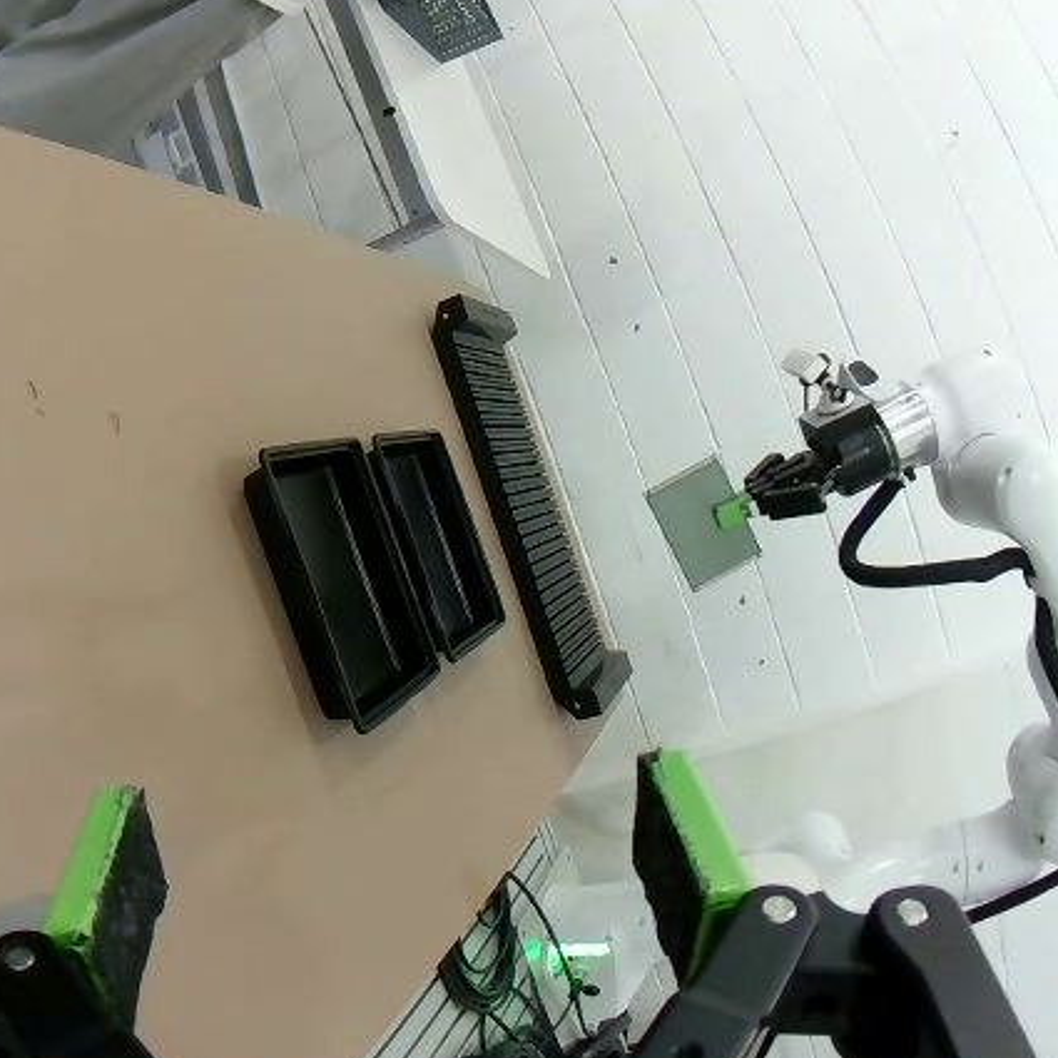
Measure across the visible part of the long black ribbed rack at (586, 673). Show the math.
Real size ≈ 47.8 cm
Edge pixels: (461, 298), (601, 711)
Size in the image = sqrt((601 - 461)^2 + (711 - 298)^2) = 436 px
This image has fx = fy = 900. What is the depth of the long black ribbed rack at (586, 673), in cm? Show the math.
Depth = focal length * real size / size in the image = 900 * 47.8 / 436 = 98.7 cm
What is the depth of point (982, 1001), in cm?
7.4
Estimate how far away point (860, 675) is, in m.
1.910
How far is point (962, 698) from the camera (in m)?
1.796
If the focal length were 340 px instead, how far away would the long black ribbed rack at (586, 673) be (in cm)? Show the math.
Depth = focal length * real size / size in the image = 340 * 47.8 / 436 = 37.3 cm
